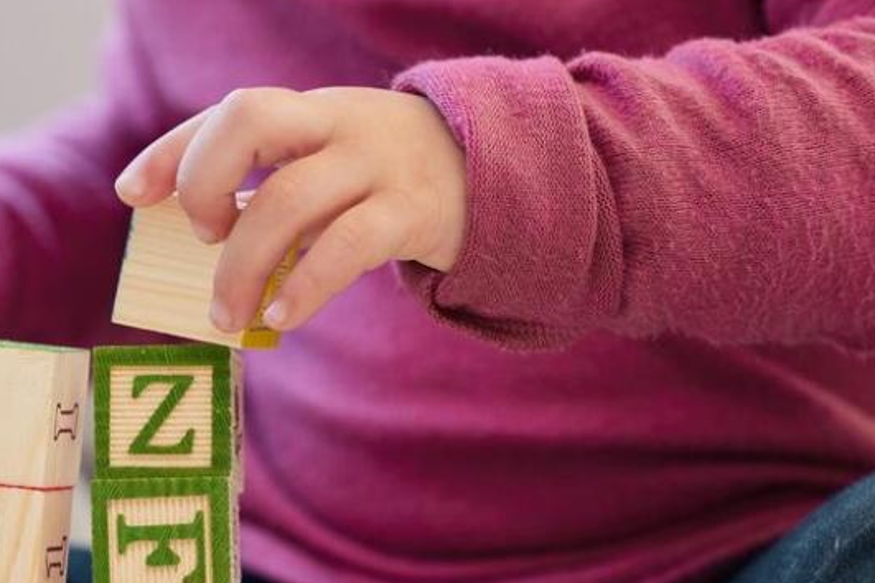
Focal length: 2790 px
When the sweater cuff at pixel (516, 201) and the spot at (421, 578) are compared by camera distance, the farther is the spot at (421, 578).
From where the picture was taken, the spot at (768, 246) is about 645 millimeters away.
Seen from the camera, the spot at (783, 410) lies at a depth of 753 millimeters.
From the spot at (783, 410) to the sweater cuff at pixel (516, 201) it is 164 millimeters.
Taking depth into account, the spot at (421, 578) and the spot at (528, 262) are 176 millimeters apart.
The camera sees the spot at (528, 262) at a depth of 628 millimeters.
